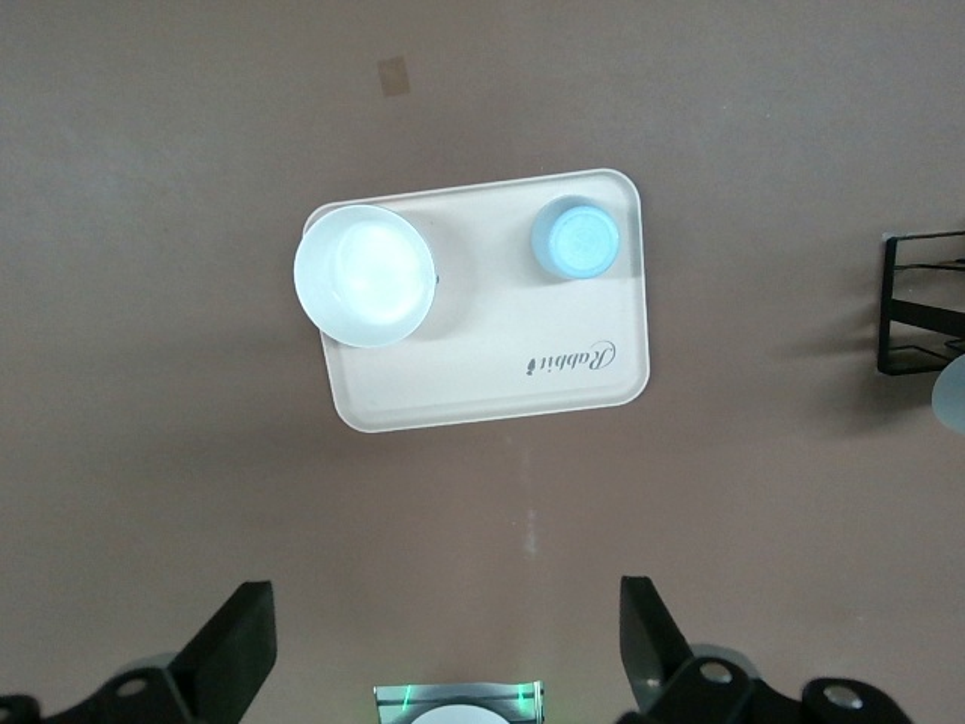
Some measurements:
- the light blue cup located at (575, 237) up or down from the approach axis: up
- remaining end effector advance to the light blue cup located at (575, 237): 296 mm
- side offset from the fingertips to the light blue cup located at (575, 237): 77 mm right
